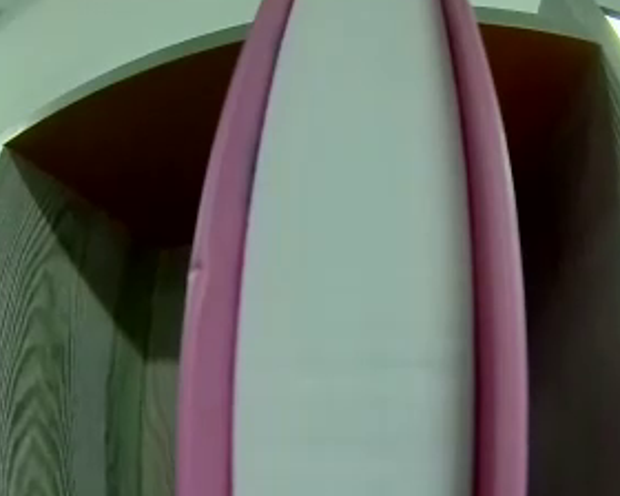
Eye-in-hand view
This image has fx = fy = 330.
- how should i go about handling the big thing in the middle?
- go slowly and keep it lined up so its sides don't bump the surfaces around it.
- Looking from the camera, how much further away is point [129, 226] than point [264, 242] in inches?
- about 6.5 in
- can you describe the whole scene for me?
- a pale object with pinkish-purple sides fills the middle of the view. behind it there's a dark, reddish-brown recess, with grey wood-grain surfaces at the lower left. the picture is a bit blurry and has a greenish tint.
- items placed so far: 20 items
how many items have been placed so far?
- 20 items have been placed so far.
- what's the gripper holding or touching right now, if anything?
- it's hard to tell, since no fingers are clearly visible, but a pale thing with pink sides is right in front of the camera.
